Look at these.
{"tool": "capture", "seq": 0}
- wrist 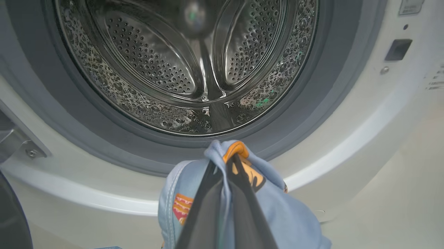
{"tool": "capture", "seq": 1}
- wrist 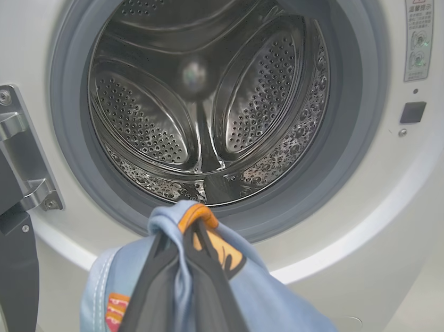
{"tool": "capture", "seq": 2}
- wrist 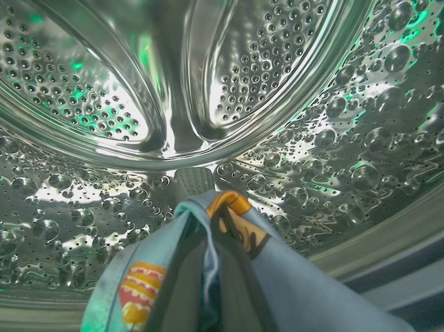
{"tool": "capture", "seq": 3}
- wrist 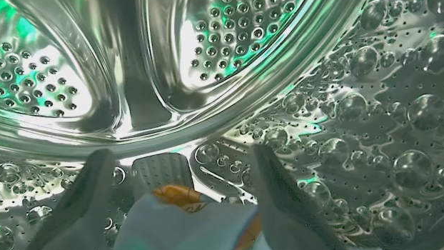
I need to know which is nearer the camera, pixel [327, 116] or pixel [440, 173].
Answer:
pixel [440, 173]
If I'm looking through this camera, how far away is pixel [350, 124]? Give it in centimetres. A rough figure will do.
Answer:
30 cm
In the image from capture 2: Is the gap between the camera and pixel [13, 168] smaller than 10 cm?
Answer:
no
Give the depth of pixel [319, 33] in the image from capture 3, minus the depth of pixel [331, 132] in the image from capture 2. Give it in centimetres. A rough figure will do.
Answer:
5 cm
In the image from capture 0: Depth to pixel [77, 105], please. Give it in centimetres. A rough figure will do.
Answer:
16 cm
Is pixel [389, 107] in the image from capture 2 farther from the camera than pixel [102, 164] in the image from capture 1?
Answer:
no
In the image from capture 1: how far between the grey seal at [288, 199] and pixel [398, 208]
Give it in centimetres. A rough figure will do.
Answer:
12 cm
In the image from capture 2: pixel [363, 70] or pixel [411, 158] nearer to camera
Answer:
pixel [411, 158]
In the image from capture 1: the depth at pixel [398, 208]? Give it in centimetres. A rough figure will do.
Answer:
33 cm
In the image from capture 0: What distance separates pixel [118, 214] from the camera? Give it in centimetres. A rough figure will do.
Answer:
22 cm
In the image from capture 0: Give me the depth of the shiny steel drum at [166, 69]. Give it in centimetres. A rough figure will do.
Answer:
45 cm
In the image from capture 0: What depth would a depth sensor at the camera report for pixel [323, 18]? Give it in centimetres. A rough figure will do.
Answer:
18 cm
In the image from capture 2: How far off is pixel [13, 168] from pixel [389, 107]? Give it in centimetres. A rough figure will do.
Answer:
43 cm
